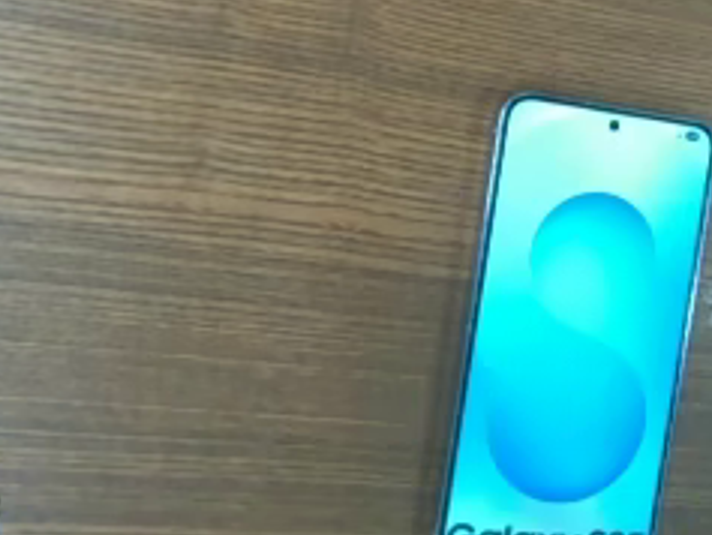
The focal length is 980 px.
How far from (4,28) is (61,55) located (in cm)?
1.6

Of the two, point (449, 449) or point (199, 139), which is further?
point (449, 449)

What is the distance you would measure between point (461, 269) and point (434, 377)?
3.3 centimetres

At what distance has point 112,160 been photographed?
0.893 ft

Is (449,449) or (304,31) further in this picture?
(449,449)

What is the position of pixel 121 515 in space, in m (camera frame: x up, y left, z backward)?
(-0.068, 0.064, -0.288)

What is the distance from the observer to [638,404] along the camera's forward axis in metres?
0.298

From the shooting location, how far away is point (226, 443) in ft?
0.949

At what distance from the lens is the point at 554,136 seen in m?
0.283

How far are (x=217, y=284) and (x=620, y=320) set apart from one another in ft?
0.394

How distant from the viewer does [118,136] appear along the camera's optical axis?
0.271 m

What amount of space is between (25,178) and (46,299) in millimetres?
33

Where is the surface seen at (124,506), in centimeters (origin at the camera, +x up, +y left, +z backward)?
(-6.6, 6.3, -28.8)

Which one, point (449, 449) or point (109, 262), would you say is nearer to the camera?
point (109, 262)

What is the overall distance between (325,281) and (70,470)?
3.39 inches

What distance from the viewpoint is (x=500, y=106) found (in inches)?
11.26

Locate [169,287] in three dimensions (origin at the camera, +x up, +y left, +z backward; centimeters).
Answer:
(-0.5, 5.1, -28.0)

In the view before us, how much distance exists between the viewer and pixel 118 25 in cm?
26.7

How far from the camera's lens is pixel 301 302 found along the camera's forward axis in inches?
11.28

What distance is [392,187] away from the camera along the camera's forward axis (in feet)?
0.936

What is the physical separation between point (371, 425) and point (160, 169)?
9.6 cm
